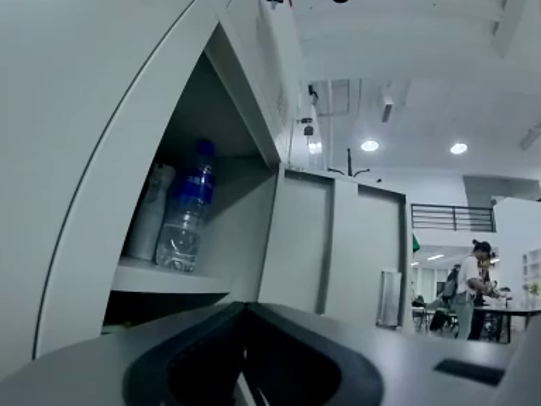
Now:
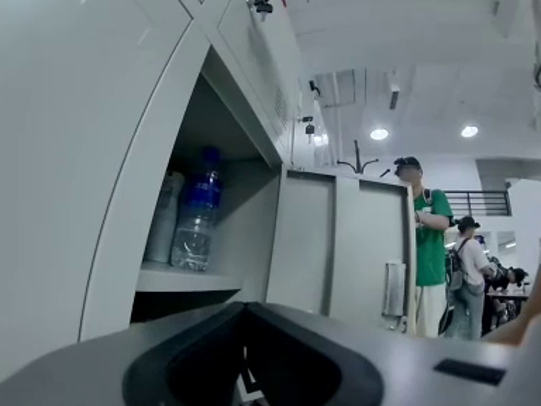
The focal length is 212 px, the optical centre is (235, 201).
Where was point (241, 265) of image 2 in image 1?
[231, 267]
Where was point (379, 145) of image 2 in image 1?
[370, 157]
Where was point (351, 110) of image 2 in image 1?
[344, 120]
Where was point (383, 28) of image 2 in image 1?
[383, 41]
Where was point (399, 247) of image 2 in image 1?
[395, 255]
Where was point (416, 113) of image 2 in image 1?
[407, 127]
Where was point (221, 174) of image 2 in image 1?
[215, 169]
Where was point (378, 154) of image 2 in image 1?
[369, 164]
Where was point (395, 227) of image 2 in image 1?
[391, 234]
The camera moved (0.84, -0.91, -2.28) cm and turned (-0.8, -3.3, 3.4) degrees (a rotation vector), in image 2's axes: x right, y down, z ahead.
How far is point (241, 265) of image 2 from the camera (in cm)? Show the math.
Match in image 1: (231, 267)
Lens distortion: small
With the camera's turn undone = (231, 267) rotated by (0.8, 3.3, -3.4) degrees = (247, 264)
Shift in x = 247 - 241 = 6 px, too small to triangulate
Depth ~ 36.9 cm
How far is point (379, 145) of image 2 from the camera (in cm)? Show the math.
Match in image 1: (370, 157)
Lens distortion: too large to triangulate
Depth ~ 540.9 cm
